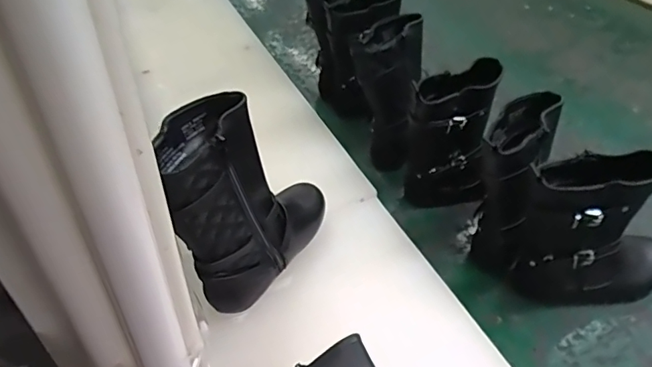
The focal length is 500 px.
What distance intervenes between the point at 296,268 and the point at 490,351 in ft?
0.661

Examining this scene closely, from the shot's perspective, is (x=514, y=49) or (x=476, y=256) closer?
(x=476, y=256)

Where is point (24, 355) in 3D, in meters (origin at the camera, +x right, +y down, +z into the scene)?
(-0.870, 0.495, 1.447)

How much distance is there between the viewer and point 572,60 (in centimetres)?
95.7

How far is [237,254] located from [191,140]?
0.105 m

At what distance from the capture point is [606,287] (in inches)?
20.61

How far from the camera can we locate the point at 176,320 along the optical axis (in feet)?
1.089

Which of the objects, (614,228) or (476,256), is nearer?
(614,228)

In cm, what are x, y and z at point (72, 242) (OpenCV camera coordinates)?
(-15.2, 3.5, 30.0)

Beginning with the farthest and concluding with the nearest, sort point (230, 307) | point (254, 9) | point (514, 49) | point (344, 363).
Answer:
point (254, 9)
point (514, 49)
point (230, 307)
point (344, 363)

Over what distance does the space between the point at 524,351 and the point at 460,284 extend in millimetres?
92

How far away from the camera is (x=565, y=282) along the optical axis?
0.514 m

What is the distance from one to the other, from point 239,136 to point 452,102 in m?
0.250

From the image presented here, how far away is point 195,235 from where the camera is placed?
0.392 metres

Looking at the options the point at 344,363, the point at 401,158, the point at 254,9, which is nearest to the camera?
the point at 344,363

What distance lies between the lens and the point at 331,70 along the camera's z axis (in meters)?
0.795

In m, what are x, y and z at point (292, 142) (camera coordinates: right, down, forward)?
(-0.044, -0.053, 0.662)

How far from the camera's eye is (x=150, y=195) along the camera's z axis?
0.279m

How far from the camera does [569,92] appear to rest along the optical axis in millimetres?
855

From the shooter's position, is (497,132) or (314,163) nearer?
(497,132)

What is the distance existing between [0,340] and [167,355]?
1.424 meters

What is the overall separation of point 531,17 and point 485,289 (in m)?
0.768

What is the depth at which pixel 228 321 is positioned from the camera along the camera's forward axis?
0.470 metres
